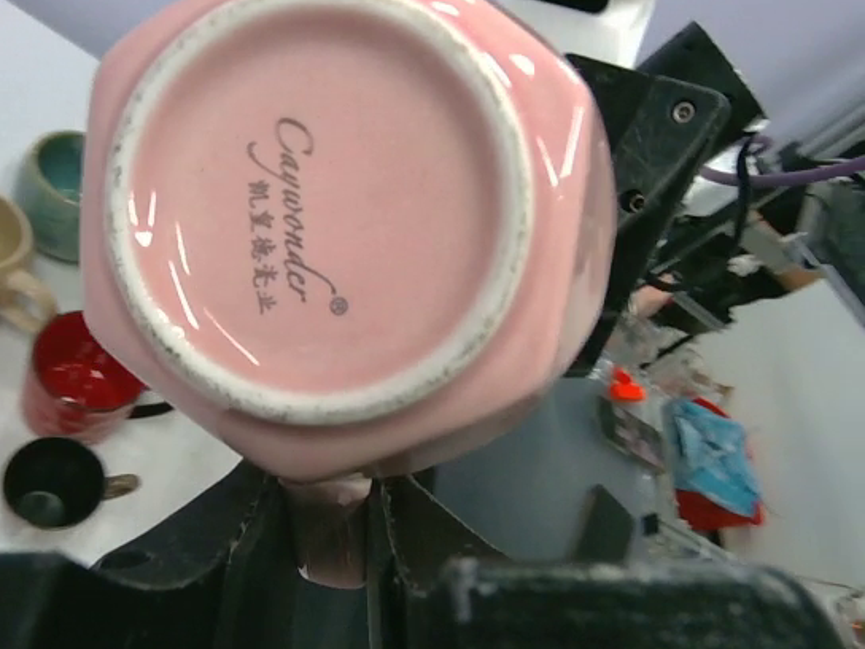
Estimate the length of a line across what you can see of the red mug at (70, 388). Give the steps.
Real size ≈ 8.9 cm
Edge pixels: (33, 344), (109, 433)
Apparent size = √((109 − 33)² + (433 − 344)²) = 117 px
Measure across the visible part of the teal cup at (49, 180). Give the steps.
Real size ≈ 10.6 cm
Edge pixels: (46, 254), (51, 135)
Apparent size = √((51 − 46)² + (254 − 135)²) = 119 px
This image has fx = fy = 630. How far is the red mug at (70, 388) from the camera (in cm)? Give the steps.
Depth = focal length × real size / apparent size = 630 × 8.9 / 117 = 47.9 cm
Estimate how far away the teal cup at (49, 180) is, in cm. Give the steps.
Depth = focal length × real size / apparent size = 630 × 10.6 / 119 = 56.1 cm
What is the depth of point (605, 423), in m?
0.93
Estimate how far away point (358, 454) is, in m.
0.08
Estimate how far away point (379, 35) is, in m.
0.08
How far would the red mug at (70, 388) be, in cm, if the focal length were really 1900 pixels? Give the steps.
Depth = focal length × real size / apparent size = 1900 × 8.9 / 117 = 144.5 cm
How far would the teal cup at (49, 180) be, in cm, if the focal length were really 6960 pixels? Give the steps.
Depth = focal length × real size / apparent size = 6960 × 10.6 / 119 = 620.0 cm
